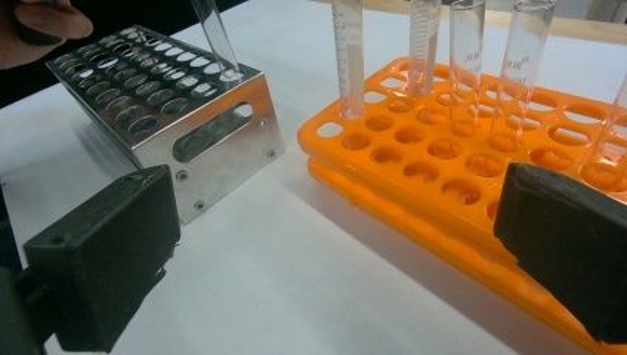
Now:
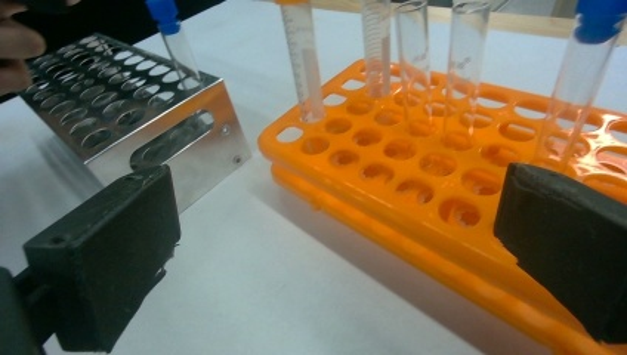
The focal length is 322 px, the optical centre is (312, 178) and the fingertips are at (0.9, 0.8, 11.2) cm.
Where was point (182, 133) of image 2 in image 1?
[221, 125]
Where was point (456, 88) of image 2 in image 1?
[504, 90]
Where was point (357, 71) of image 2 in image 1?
[396, 70]
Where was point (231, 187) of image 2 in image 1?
[265, 179]
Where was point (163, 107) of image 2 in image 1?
[204, 98]
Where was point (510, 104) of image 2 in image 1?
[560, 107]
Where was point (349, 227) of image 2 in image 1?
[387, 224]
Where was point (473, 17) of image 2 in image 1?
[536, 16]
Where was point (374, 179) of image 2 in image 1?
[417, 177]
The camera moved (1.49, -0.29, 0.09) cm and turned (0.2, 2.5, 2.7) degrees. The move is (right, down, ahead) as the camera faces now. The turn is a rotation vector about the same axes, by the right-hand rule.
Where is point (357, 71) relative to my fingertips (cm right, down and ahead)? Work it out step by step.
Same point in image 1: (396, 70)
Lens distortion: small
Without the rotation = (396, 70) rotated by (-0.2, -2.5, -2.7) degrees = (376, 69)
Parallax in x = 376 - 357 = 19 px
Pixels from centre = 376 - 312 = 64 px
Depth = (focal length × move right - pixels from centre × move ahead) / parallax = (322 × 1.49 - 64 × 0.09) / 19 = (479.78 - 5.76) / 19 = 474.02 / 19 = 24.9 cm
Right of the camera = (x - centre x) × depth / focal length = (357 - 312) × 24.9 / 322 = 3.5 cm
Down from the camera = (y - centre y) × depth / focal length = (71 - 178) × 24.9 / 322 = -8.3 cm
Offset = (right, down, depth) - fingertips = (3.5, -8.3, 24.9) - (0.9, 0.8, 11.2) = (2.6, -9.1, 13.7) cm
Would closing now pinch that exact spot? no
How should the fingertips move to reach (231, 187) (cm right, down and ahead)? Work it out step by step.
Same point in image 1: (265, 179)
Lens distortion: small
Without the rotation = (265, 179) rotated by (-0.2, -2.5, -2.7) degrees = (251, 183)
Parallax in x = 251 - 231 = 20 px
Pixels from centre = 251 - 312 = -61 px
Depth = (focal length × move right - pixels from centre × move ahead) / parallax = (322 × 1.49 - (-61) × 0.09) / 20 = (479.78 - (-5.49)) / 20 = 485.27 / 20 = 24.3 cm
Right of the camera = (x - centre x) × depth / focal length = (231 - 312) × 24.3 / 322 = -6.1 cm
Down from the camera = (y - centre y) × depth / focal length = (187 - 178) × 24.3 / 322 = 0.7 cm
Offset = (right, down, depth) - fingertips = (-6.1, 0.7, 24.3) - (0.9, 0.8, 11.2) = (-7.0, -0.1, 13.1) cm
Would closing now pinch that exact spot? no
